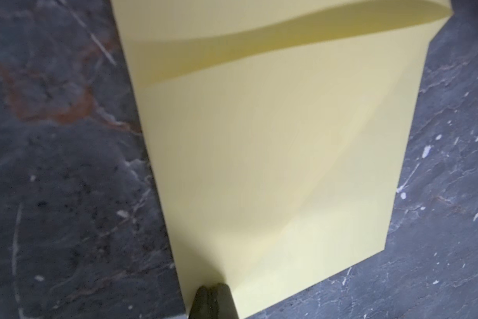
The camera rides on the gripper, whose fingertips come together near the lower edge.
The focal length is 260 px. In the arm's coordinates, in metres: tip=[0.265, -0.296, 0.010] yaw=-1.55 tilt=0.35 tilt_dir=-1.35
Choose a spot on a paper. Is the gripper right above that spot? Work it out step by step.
Paper: at (276, 31)
Spot straight below the gripper: (207, 298)
Error right in the image ~ 0.017 m
Error up in the image ~ 0.085 m
Image right, in the arm's axes = (cos(yaw), sin(yaw)) = (cos(-1.55), sin(-1.55)) = (0.021, -1.000)
Image up, in the arm's axes = (-sin(yaw), cos(yaw)) = (1.000, 0.021)
Move = error right * image right + error up * image up = 0.017 * (0.021, -1.000) + 0.085 * (1.000, 0.021) = (0.085, -0.015) m
Goal = tip + move = (0.265, -0.296) + (0.085, -0.015) = (0.350, -0.311) m
Distance to move = sqrt(0.085**2 + (-0.015)**2) = 0.086 m
Lined up (within 0.02 m)? 0.086 >= 0.02, so no
